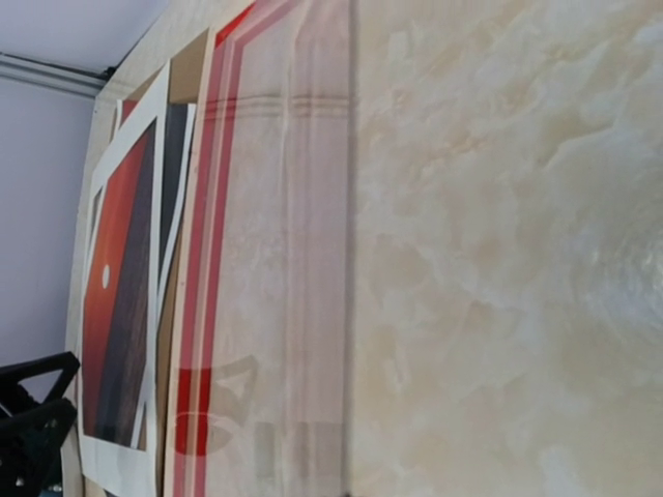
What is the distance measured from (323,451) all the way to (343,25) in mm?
212

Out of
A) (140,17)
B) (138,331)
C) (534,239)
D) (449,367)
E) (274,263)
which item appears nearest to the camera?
(534,239)

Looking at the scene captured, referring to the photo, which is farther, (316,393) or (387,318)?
(316,393)

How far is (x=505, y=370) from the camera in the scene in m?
0.165

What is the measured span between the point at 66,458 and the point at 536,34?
683 mm

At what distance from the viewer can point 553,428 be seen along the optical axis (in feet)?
0.484

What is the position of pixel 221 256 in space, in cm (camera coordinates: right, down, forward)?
(-6.9, 0.5, 34.1)

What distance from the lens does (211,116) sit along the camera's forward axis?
36.6 cm

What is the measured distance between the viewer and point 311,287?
257mm

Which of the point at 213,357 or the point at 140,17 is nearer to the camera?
the point at 213,357

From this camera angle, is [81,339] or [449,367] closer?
[449,367]

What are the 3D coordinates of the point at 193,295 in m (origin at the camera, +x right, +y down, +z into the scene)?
(-0.086, 0.030, 0.336)

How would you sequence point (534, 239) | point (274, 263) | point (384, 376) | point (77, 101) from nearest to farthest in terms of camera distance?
1. point (534, 239)
2. point (384, 376)
3. point (274, 263)
4. point (77, 101)

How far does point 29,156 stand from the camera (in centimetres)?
78.1

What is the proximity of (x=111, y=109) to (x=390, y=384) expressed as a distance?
0.637 metres

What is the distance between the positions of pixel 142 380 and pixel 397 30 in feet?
1.139

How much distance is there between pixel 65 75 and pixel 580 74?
851 millimetres

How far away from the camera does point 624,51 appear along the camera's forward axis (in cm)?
14.3

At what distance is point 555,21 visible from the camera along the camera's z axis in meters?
0.163

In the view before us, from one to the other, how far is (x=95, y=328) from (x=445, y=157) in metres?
0.513

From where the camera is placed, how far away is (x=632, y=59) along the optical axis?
5.51 inches

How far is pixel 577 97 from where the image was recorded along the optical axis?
0.155 m

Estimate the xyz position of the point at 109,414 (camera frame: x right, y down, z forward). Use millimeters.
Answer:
(-224, 171, 508)
